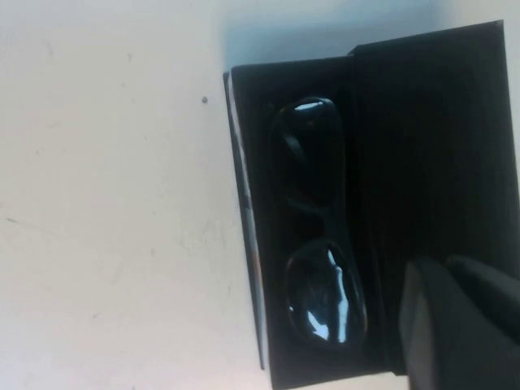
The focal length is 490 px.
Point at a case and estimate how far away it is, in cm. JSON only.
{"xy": [430, 138], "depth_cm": 24.0}
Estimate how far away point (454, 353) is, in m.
0.078
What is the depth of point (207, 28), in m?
0.273
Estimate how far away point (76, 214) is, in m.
0.265
